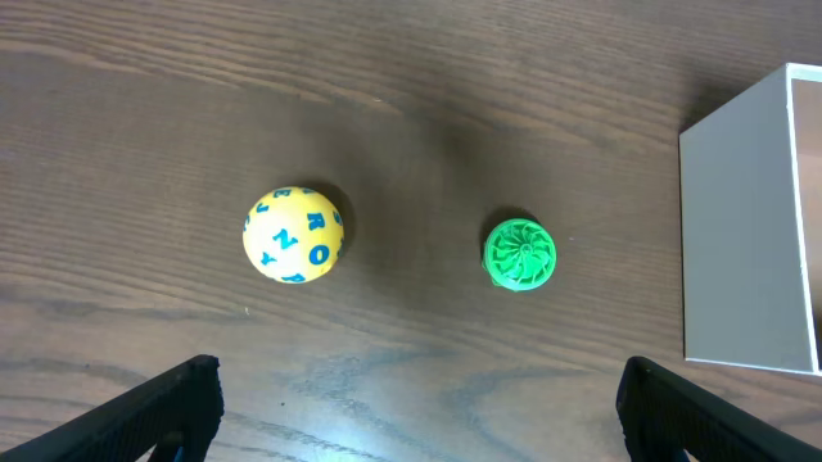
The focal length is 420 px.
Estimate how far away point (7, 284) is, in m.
0.303
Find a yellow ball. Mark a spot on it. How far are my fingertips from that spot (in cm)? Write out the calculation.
Where the fingertips would meet: at (409, 379), depth ~ 9.5 cm
Yellow ball: at (292, 231), depth ~ 25.6 cm
Forward = object depth - fingertip depth = 25.6 - 9.5 = 16.1 cm
Right of the fingertips ~ -7.4 cm
Down from the fingertips ~ -3.4 cm
Distance = sqrt(forward**2 + right**2 + down**2) = sqrt(16.1**2 + (-7.4)**2 + (-3.4)**2) = 18.0 cm
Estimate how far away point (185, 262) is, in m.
0.312
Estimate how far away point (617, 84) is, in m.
0.361
